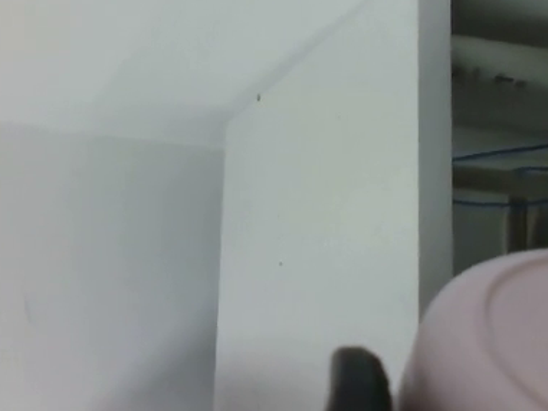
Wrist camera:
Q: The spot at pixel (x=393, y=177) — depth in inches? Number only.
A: 28.2
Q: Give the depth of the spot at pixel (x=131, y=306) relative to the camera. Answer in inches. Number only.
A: 41.3
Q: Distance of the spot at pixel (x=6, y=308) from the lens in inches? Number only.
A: 39.1
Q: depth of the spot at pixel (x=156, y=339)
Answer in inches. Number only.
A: 41.6
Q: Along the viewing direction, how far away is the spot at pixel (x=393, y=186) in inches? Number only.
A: 28.2
